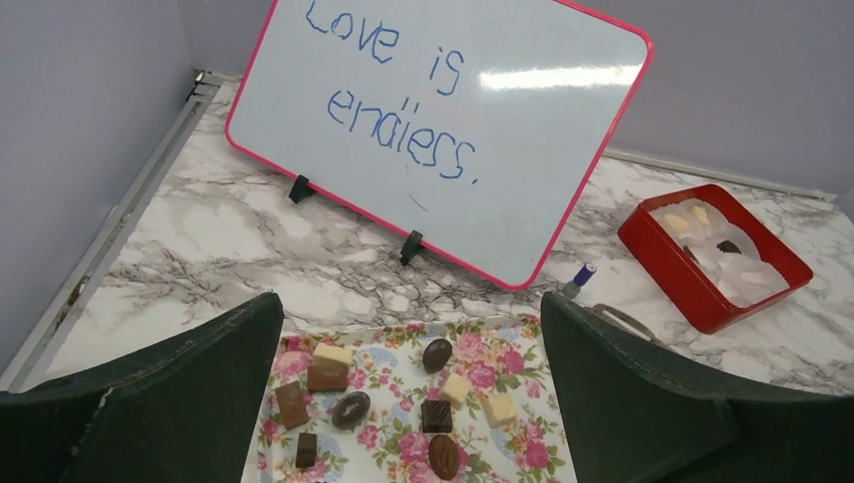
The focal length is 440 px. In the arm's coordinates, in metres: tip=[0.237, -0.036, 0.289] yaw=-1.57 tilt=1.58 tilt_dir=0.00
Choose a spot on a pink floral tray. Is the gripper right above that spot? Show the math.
Pink floral tray: at (372, 453)
Where the gripper would land: below the picture
Gap right in the picture ≈ 0.015 m
Gap up in the picture ≈ 0.024 m
Picture right, in the arm's axes = (cos(yaw), sin(yaw)) = (cos(-1.57), sin(-1.57)) = (0.001, -1.000)
Picture up, in the arm's axes = (-sin(yaw), cos(yaw)) = (1.000, 0.001)
Move = gap right * picture right + gap up * picture up = 0.015 * (0.001, -1.000) + 0.024 * (1.000, 0.001) = (0.024, -0.015) m
Target = tip + move = (0.237, -0.036) + (0.024, -0.015) = (0.261, -0.051) m
Length of the move = sqrt(0.024^2 + (-0.015)^2) = 0.028 m
Lined up (within 0.02 m)? 0.028 >= 0.02, so no
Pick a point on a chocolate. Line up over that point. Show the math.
Chocolate: at (350, 408)
Where the gripper would land: below the picture
Gap right in the picture ≈ -0.008 m
Gap up in the picture ≈ 0.055 m
Picture right, in the arm's axes = (cos(yaw), sin(yaw)) = (cos(-1.57), sin(-1.57)) = (0.001, -1.000)
Picture up, in the arm's axes = (-sin(yaw), cos(yaw)) = (1.000, 0.001)
Move = gap right * picture right + gap up * picture up = -0.008 * (0.001, -1.000) + 0.055 * (1.000, 0.001) = (0.055, 0.008) m
Target = tip + move = (0.237, -0.036) + (0.055, 0.008) = (0.292, -0.028) m
Length of the move = sqrt(0.055^2 + 0.008^2) = 0.056 m
Lined up to begin with (within 0.02 m)? 0.056 >= 0.02, so no
